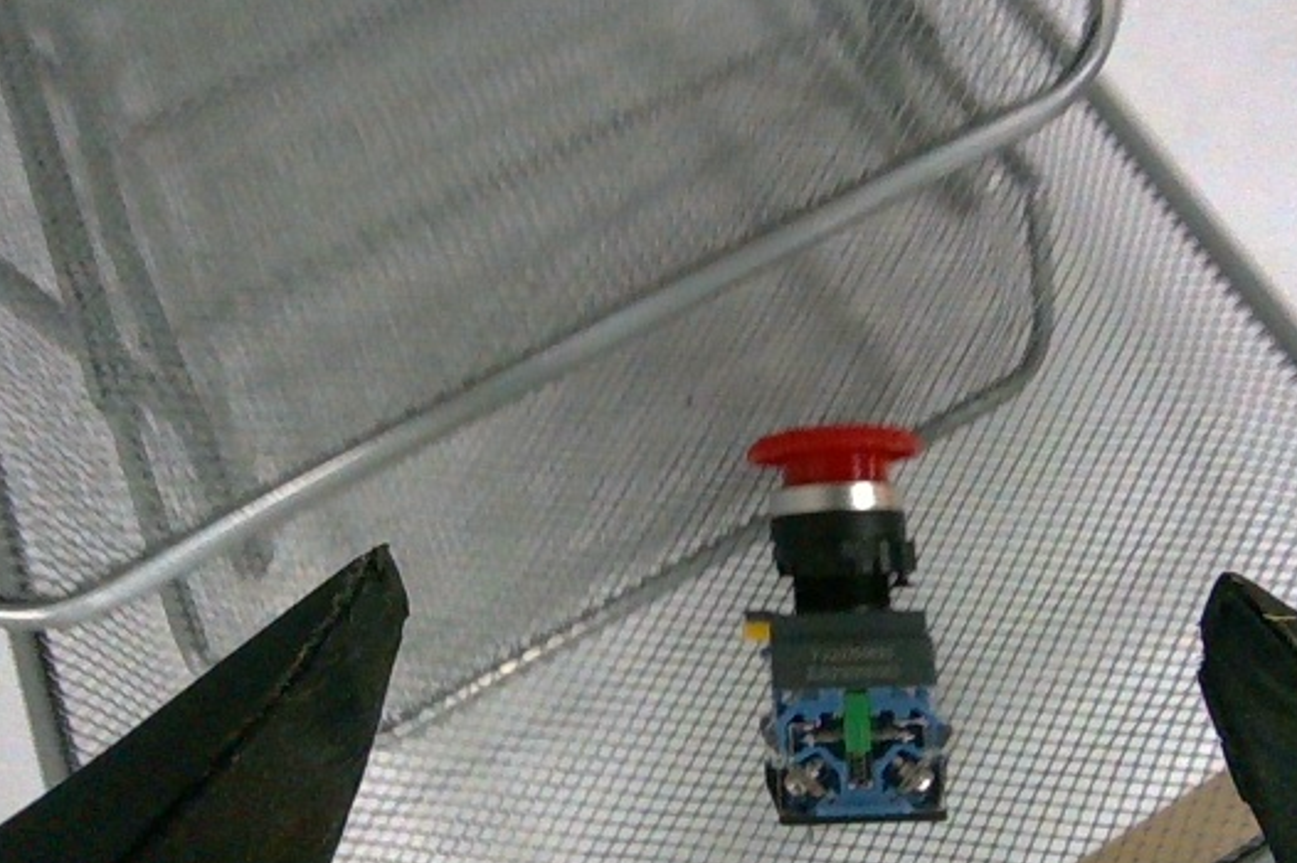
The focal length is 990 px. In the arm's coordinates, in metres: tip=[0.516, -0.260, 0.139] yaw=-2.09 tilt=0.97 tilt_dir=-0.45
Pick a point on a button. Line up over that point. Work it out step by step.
Button: at (846, 669)
Spot straight below the gripper: (784, 689)
Error right in the picture ≈ 0.012 m
Error up in the picture ≈ 0.003 m
Picture right, in the arm's axes = (cos(yaw), sin(yaw)) = (cos(-2.09), sin(-2.09)) = (-0.496, -0.868)
Picture up, in the arm's axes = (-sin(yaw), cos(yaw)) = (0.868, -0.496)
Move = error right · picture right + error up · picture up = 0.012 · (-0.496, -0.868) + 0.003 · (0.868, -0.496) = (-0.003, -0.012) m
Goal = tip + move = (0.516, -0.260) + (-0.003, -0.012) = (0.513, -0.272) m
Length of the move = √((-0.003)² + (-0.012)²) = 0.012 m
Lined up before the move (within 0.02 m)? 0.012 < 0.02, so yes
